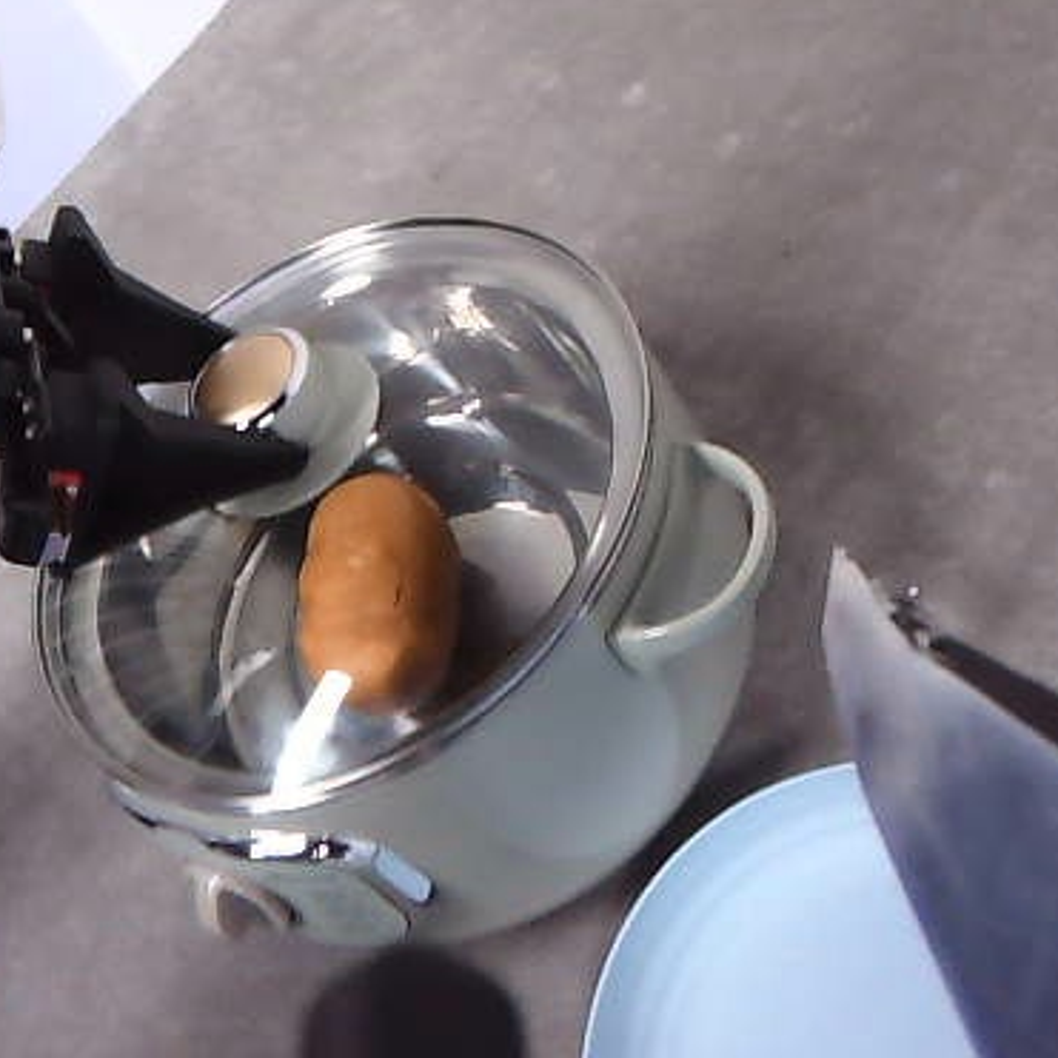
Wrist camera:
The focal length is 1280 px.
(1) Is the potato too wide relative to a 1 inch gripper opening?
A: Yes
B: No
Solution: A
(2) Toward the plate located at (774, 942) in the image: is the lid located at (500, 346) moved up or down?
A: up
B: down
Solution: B
(3) In the picture, would the plate located at (774, 942) be moved right or left to get to the potato?
A: left
B: right
Solution: A
(4) Image-space vertical direction needed to move the potato onto the lid: up or down?
A: down
B: up
Solution: B
(5) Going by the photo, to move the plate located at (774, 942) to where the lid is, would you go right or left?
A: right
B: left
Solution: B
